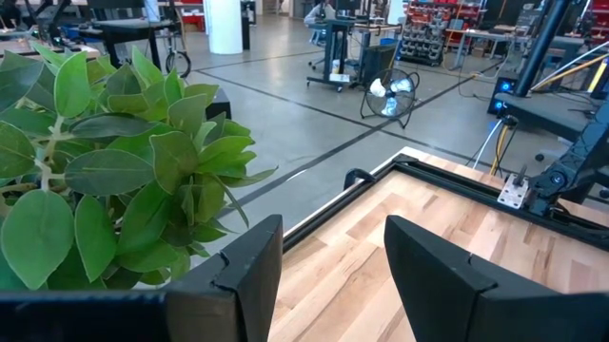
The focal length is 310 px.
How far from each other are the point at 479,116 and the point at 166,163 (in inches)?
142.43

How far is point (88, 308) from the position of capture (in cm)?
3.6

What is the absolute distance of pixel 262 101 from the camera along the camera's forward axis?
3686 mm

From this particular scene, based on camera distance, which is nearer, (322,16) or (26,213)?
(26,213)

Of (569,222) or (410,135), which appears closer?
(569,222)

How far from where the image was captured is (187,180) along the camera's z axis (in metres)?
0.170

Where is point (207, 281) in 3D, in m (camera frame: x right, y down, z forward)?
(-0.020, 0.021, 0.061)

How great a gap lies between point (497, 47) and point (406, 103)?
248.8 cm

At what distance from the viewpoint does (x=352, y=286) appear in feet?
1.733

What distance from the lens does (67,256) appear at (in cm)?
12.6

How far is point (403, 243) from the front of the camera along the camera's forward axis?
0.091m

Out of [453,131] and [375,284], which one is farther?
[453,131]

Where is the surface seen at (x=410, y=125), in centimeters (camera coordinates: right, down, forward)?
(102.8, -50.3, 305.0)

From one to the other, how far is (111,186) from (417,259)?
132 mm

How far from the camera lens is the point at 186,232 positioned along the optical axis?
17.7 cm

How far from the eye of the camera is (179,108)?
0.180 meters

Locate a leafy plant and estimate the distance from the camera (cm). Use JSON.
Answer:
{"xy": [105, 171], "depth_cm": 13.9}

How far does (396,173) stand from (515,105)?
0.308 meters
